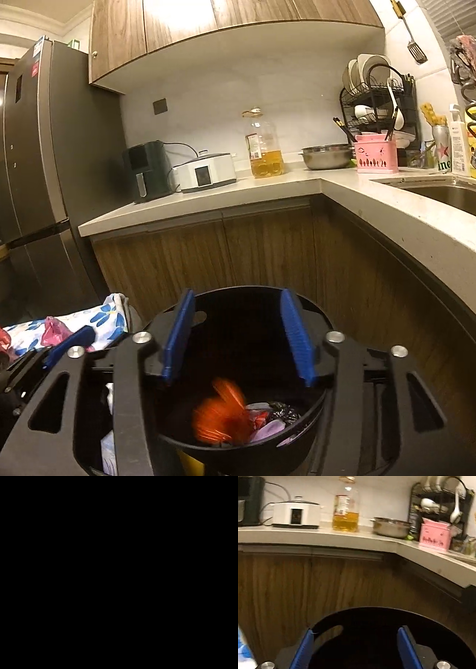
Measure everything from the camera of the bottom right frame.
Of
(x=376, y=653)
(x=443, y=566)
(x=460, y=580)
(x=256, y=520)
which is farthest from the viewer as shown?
(x=256, y=520)

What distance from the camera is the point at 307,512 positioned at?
87.2cm

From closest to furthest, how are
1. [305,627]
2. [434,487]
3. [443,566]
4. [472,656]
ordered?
[472,656], [443,566], [305,627], [434,487]

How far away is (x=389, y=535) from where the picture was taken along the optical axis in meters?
1.078

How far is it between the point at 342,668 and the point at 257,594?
563mm

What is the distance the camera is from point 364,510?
1242 millimetres

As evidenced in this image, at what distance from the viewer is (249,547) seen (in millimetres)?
628

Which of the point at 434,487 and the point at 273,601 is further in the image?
the point at 434,487

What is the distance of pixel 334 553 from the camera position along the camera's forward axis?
71.9 centimetres

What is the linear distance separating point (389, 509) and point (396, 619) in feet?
3.733

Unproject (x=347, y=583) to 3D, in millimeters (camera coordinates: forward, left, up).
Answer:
(766, 37, -44)

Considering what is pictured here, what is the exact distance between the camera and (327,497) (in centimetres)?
115.5

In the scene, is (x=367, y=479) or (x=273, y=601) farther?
(x=367, y=479)

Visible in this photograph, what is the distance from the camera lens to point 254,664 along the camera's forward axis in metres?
0.217

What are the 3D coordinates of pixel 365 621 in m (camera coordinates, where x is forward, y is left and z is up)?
(0.297, -0.013, -0.080)

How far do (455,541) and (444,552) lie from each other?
372mm

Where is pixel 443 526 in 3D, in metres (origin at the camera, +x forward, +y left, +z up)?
(0.767, -0.396, 0.221)

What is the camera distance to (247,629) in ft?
2.334

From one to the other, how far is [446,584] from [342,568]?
419 mm

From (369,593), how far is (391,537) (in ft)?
1.454

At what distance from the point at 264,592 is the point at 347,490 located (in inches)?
27.55

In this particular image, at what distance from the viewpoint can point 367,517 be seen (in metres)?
1.259

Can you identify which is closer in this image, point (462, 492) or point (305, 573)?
point (305, 573)
